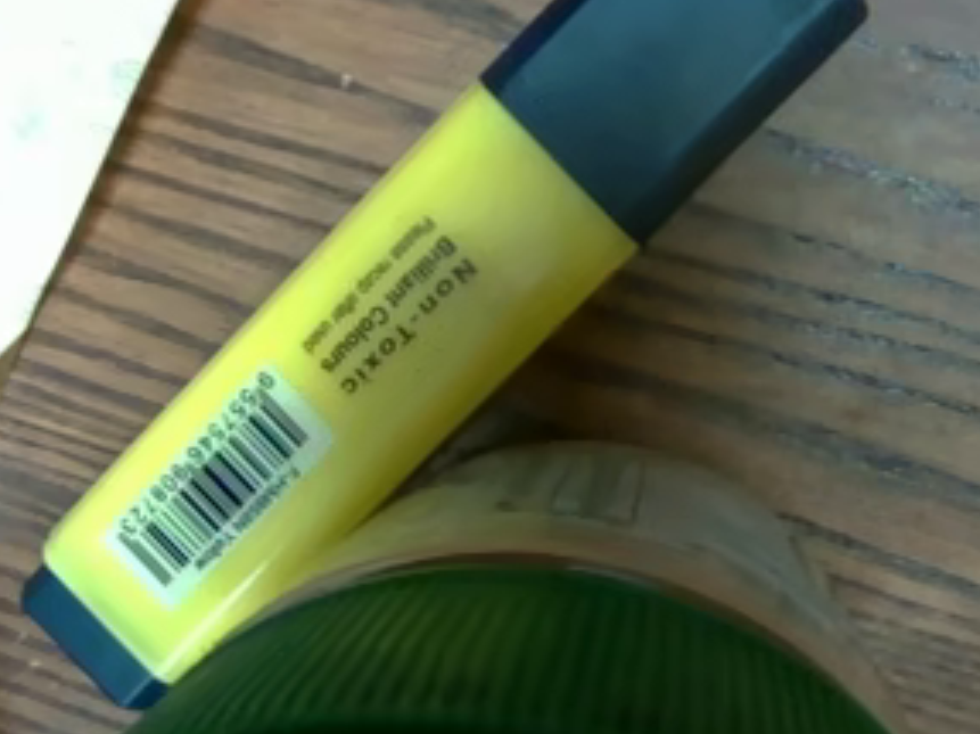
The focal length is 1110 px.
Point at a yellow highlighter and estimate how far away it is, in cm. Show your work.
Position in the image: (711, 5)
Edge pixels: (355, 210), (514, 369)
Size in pixels = sqrt((514 - 355)^2 + (369 - 210)^2) = 225 px
Real size: about 2.4 cm
Depth = focal length * real size / size in pixels = 1110 * 2.4 / 225 = 11.8 cm
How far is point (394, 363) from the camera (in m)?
0.119
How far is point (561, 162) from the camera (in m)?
0.114
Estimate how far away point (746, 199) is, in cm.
12.7
